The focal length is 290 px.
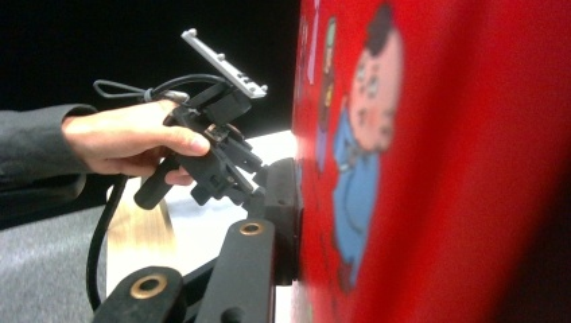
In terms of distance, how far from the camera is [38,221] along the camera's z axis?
1350 millimetres

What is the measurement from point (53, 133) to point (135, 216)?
0.432 feet

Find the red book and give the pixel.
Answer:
(437, 162)

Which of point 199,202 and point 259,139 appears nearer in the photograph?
point 199,202

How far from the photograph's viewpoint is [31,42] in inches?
31.06

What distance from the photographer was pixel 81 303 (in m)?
0.96

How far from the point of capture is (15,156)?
0.23m

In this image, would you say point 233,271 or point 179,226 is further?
point 179,226

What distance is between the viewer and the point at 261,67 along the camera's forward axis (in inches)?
46.61

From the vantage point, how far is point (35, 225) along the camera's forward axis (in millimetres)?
1356

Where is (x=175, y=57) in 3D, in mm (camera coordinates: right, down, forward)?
(-373, -356, 996)

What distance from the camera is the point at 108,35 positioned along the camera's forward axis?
87.4 centimetres

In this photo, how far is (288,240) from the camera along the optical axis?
0.09 meters

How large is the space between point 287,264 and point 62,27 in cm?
103.6

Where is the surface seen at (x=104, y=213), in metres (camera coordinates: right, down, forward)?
(-0.193, 0.056, 0.311)

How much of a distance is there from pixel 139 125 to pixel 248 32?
0.98 metres

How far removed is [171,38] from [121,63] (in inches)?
7.04

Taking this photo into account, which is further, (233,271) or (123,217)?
(123,217)
